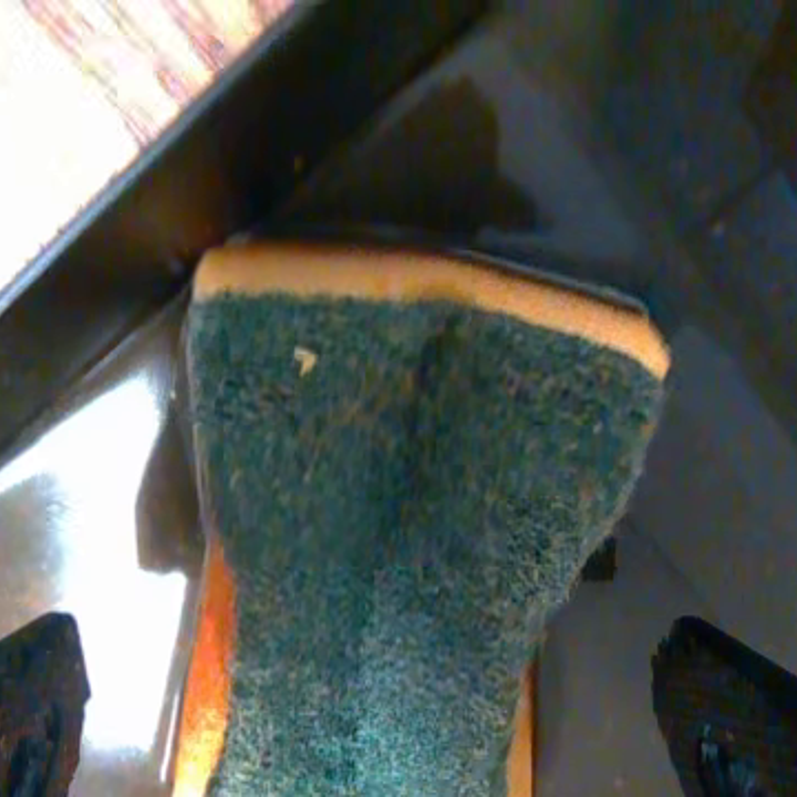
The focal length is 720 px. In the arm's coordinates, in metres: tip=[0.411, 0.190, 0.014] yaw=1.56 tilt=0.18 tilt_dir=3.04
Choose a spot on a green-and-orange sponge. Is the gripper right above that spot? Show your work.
Green-and-orange sponge: at (410, 532)
Spot straight below the gripper: (364, 654)
Error right in the picture ≈ 0.005 m
Error up in the picture ≈ 0.021 m
Picture right, in the arm's axes = (cos(yaw), sin(yaw)) = (cos(1.56), sin(1.56)) = (0.011, 1.000)
Picture up, in the arm's axes = (-sin(yaw), cos(yaw)) = (-1.000, 0.011)
Move = error right * picture right + error up * picture up = 0.005 * (0.011, 1.000) + 0.021 * (-1.000, 0.011) = (-0.021, 0.005) m
Goal = tip + move = (0.411, 0.190) + (-0.021, 0.005) = (0.390, 0.195) m
Distance to move = sqrt((-0.021)^2 + 0.005^2) = 0.022 m
Lined up (within 0.02 m)? 0.022 >= 0.02, so no
